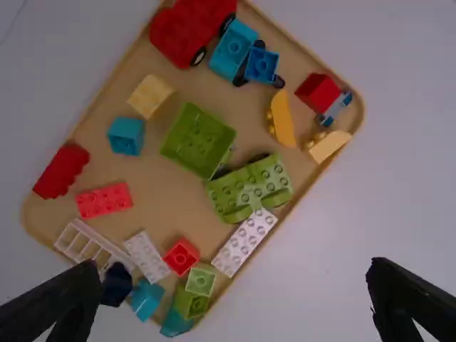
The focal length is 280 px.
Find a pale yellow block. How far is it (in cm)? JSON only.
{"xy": [149, 95], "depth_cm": 31.2}
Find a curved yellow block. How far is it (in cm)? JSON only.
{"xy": [281, 122], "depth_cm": 30.4}
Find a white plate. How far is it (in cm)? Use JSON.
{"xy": [244, 240], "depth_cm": 34.1}
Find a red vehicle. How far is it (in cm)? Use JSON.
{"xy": [187, 31], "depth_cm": 29.5}
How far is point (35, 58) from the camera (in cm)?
32.8
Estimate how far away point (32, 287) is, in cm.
37.2
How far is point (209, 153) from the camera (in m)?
0.314
